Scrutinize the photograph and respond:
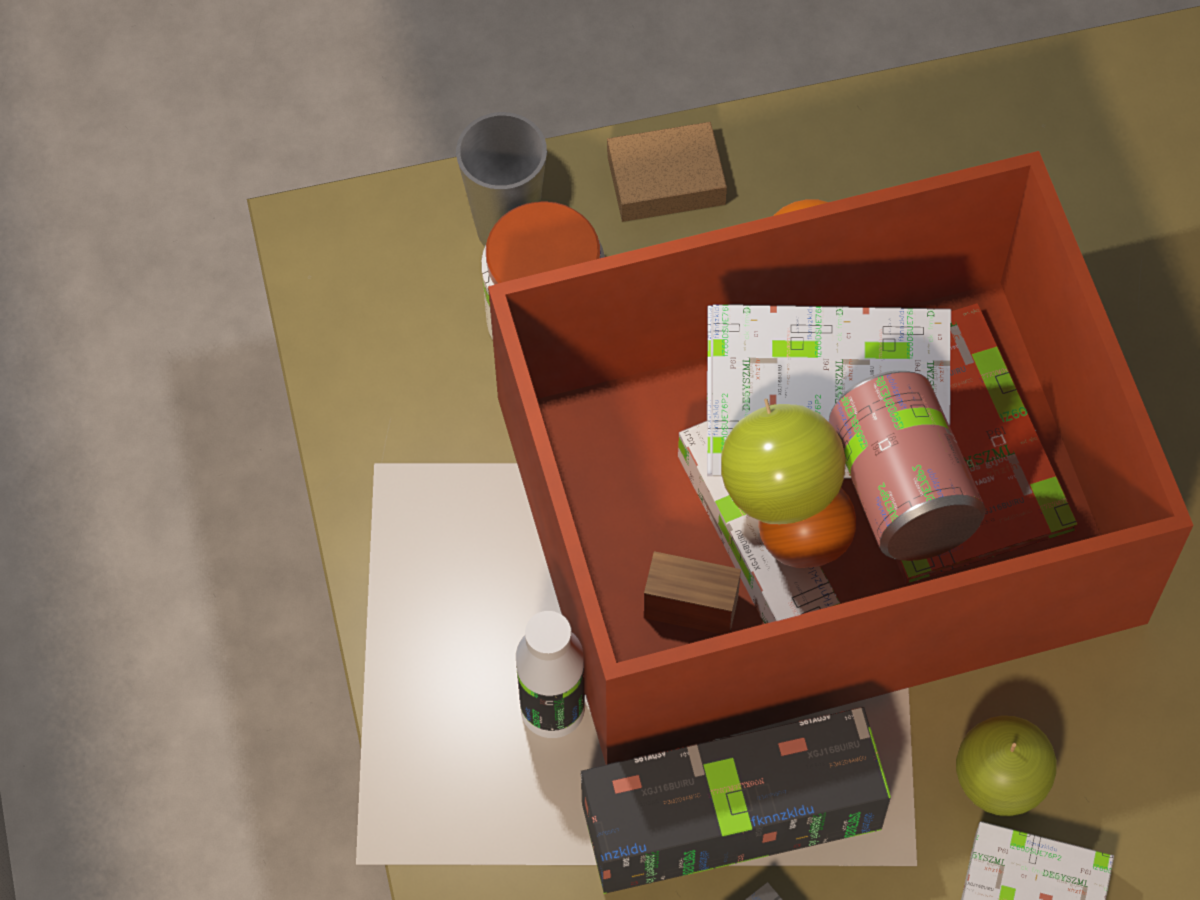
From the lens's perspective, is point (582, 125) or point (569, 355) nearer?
point (569, 355)

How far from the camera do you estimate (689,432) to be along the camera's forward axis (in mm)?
1942

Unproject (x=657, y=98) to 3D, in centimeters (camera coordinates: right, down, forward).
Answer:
(6.1, -37.3, 286.3)

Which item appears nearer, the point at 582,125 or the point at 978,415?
the point at 978,415

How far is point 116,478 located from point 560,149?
77.2 cm

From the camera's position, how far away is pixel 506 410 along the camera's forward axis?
1.955 meters

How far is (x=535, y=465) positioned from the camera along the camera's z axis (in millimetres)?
1836

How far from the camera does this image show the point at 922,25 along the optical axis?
2901 millimetres

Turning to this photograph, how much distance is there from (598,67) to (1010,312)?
95.5cm

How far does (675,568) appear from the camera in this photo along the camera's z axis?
1.890 metres

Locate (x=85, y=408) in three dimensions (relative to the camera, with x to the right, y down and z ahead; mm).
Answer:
(-516, -42, 2705)

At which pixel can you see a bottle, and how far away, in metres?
(550,676), 1.791 metres

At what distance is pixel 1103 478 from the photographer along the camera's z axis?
1907 millimetres

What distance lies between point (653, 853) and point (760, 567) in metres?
0.230

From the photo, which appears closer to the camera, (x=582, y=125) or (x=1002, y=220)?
(x=1002, y=220)

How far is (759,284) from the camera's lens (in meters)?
1.937

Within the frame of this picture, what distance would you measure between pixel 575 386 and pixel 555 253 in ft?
0.373

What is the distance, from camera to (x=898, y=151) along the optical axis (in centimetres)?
209.7

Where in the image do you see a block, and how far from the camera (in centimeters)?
[691, 593], 188.1 centimeters
